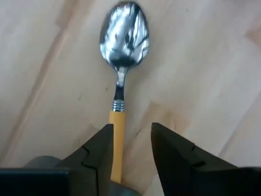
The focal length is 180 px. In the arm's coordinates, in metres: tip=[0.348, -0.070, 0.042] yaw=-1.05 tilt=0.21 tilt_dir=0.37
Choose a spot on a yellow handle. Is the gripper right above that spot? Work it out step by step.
Yellow handle: pixel (117, 135)
Spot straight below the gripper: (126, 113)
Offset right in the picture ≈ -0.008 m
Offset up in the picture ≈ -0.018 m
Picture right, in the arm's axes = (cos(yaw), sin(yaw)) = (cos(-1.05), sin(-1.05)) = (0.498, -0.867)
Picture up, in the arm's axes = (-sin(yaw), cos(yaw)) = (0.867, 0.498)
Move = offset right × picture right + offset up × picture up = -0.008 × (0.498, -0.867) + (-0.018) × (0.867, 0.498) = (-0.020, -0.002) m
Goal = tip + move = (0.348, -0.070) + (-0.020, -0.002) = (0.328, -0.072) m
Length of the move = √((-0.020)² + (-0.002)²) = 0.02010 m
Lined up (within 0.02 m)? 0.02010 ≥ 0.02, so no
